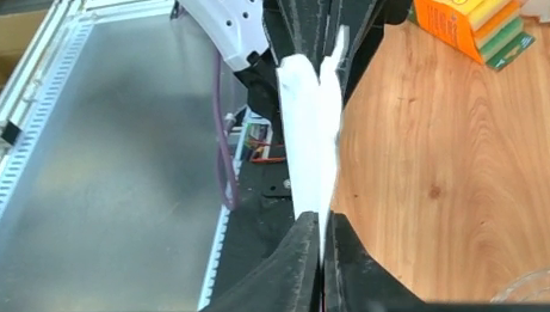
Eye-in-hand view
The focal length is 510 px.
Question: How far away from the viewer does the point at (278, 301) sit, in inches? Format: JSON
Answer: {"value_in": 3.3}

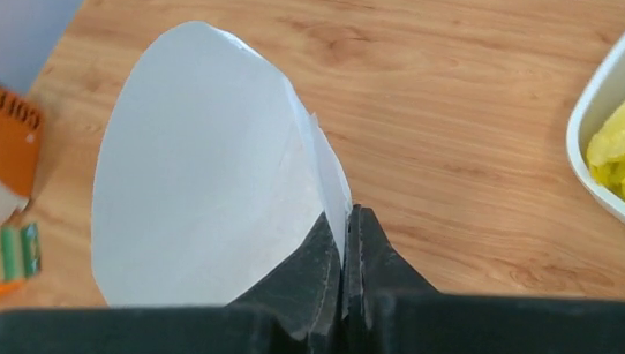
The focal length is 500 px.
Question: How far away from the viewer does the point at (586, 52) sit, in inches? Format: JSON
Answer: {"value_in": 18.6}

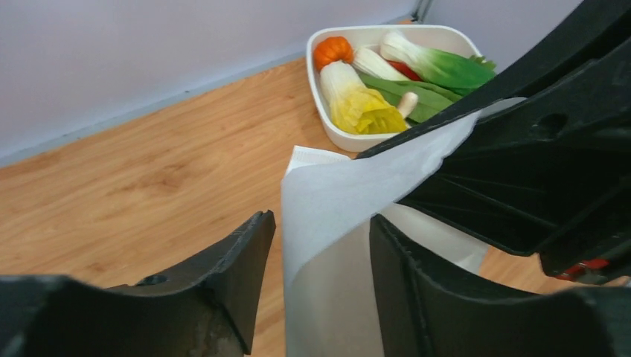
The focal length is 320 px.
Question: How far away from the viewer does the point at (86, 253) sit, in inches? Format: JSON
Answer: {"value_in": 18.7}

